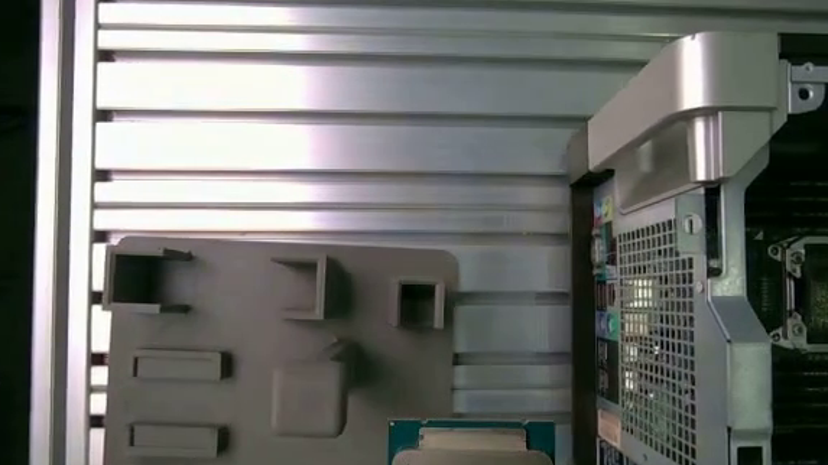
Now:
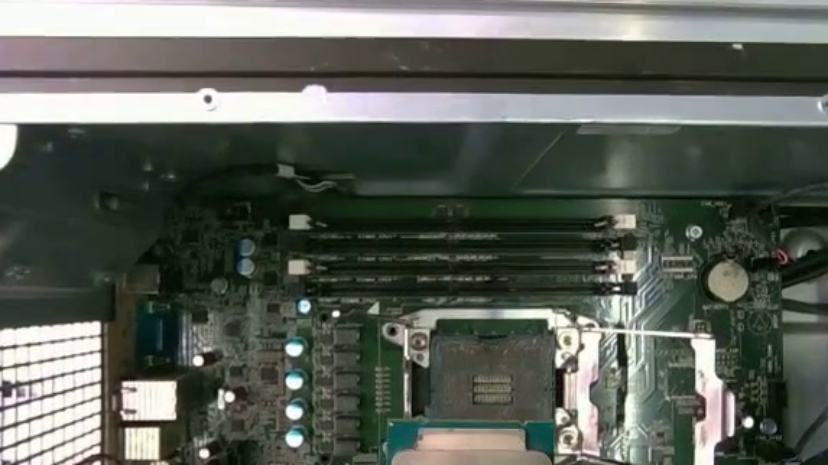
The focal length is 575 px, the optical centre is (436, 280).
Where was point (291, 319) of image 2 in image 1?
hidden
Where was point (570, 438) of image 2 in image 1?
out of view
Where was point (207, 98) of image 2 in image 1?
out of view
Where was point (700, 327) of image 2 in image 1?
out of view
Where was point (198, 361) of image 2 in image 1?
hidden
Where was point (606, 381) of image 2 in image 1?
out of view
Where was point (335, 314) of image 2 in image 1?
hidden
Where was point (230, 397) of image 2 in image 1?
hidden
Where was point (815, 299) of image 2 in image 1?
out of view
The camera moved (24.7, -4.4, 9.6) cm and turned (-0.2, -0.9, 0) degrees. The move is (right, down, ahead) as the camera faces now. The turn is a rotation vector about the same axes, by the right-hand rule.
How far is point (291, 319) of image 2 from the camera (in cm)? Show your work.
Match in image 1: hidden, so can't triangulate
Estimated depth ≈ 27.0 cm
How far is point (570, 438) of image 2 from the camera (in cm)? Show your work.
Match in image 1: out of view, so can't triangulate
Estimated depth ≈ 26.8 cm
